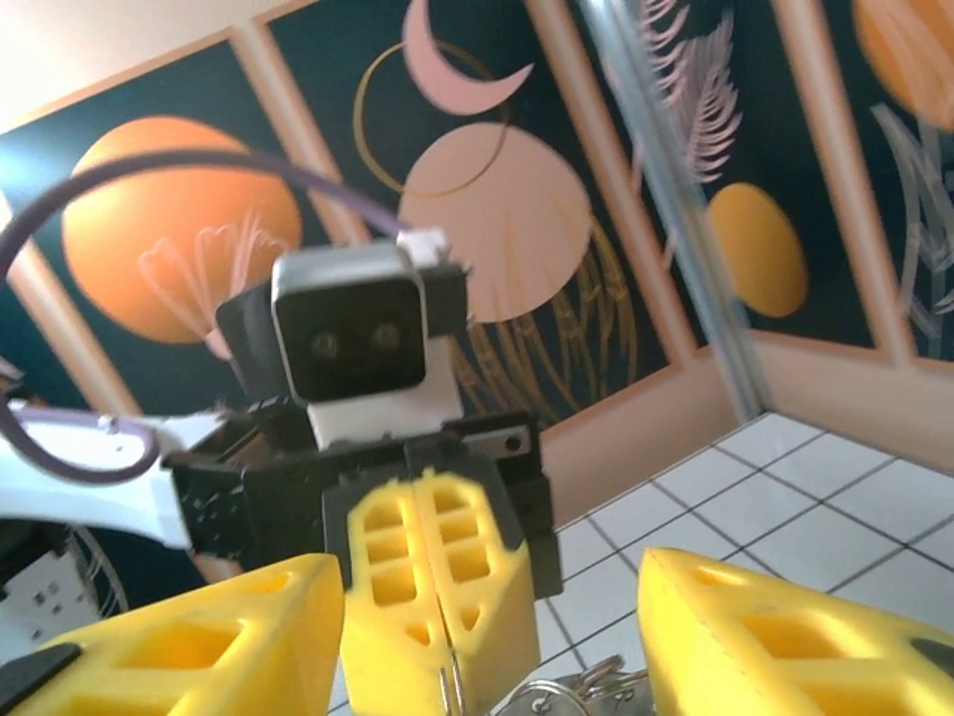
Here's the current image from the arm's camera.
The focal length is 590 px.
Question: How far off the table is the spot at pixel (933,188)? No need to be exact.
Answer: 279 millimetres

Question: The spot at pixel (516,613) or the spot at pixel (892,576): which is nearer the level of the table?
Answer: the spot at pixel (892,576)

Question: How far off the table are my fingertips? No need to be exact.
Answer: 369 millimetres

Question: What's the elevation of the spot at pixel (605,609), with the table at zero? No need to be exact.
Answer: 0 millimetres

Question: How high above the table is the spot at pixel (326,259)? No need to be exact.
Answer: 427 millimetres

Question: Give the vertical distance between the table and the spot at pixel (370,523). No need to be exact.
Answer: 358 millimetres

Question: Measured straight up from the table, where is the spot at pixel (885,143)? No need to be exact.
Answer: 324 millimetres

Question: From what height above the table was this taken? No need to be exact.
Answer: 421 millimetres

